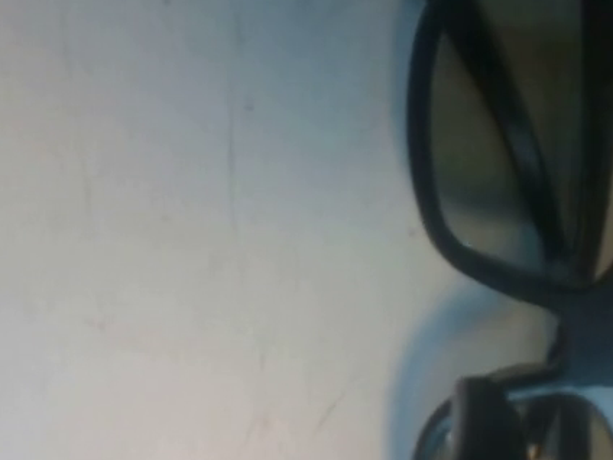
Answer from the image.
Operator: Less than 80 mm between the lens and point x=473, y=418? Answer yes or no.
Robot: No.
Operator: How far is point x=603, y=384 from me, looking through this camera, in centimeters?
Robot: 17 cm, roughly.
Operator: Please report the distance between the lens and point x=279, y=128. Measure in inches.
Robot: Maybe 7 in.
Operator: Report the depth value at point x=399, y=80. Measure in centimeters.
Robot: Approximately 17 cm.
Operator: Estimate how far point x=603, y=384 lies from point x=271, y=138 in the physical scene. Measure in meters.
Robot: I'd say 0.08 m.
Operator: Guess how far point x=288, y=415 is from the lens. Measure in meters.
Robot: Approximately 0.18 m.
